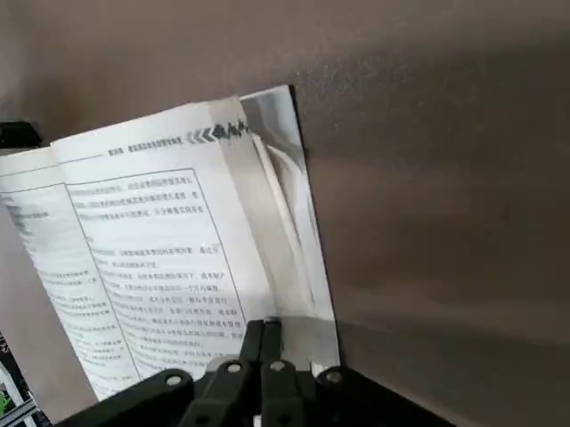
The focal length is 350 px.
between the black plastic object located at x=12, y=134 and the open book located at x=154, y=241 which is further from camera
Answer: The black plastic object
